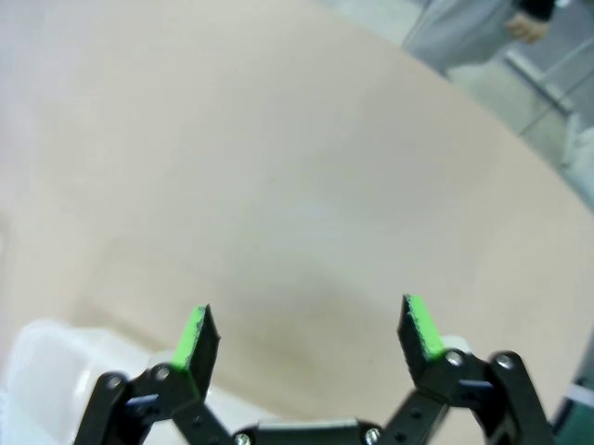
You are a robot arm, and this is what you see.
Looking at this photo, what's the depth of the spot at pixel (135, 306) in inches? Digits only.
11.4
What's the distance to the spot at pixel (166, 228) from the camera position in inches? Digits only.
11.7
Checking: how far is the spot at pixel (97, 41) from my camera right now in inches? Digits only.
12.3
I want to know how far the spot at pixel (251, 193) is from the spot at pixel (166, 228). I need it in inches. Digits only.
3.4
How far is the spot at pixel (57, 390) from me, looking through this camera in inches? Digits only.
10.6
